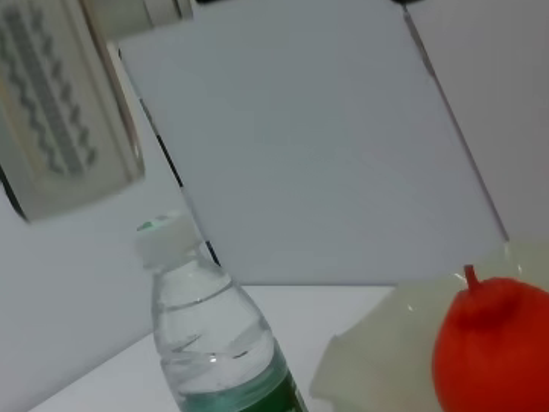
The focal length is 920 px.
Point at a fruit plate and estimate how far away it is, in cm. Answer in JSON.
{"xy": [371, 367], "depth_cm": 53.6}
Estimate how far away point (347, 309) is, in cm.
77.8
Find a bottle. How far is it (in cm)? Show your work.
Pixel: (242, 397)
Edge pixels: (168, 382), (272, 336)
Apparent span = sqrt((272 - 168)^2 + (382 - 336)^2) = 114 px
True span: about 5.8 cm
Depth = focal length * true span / apparent span = 920 * 5.8 / 114 = 46.8 cm
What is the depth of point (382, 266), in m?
0.788
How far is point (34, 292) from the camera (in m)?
0.924
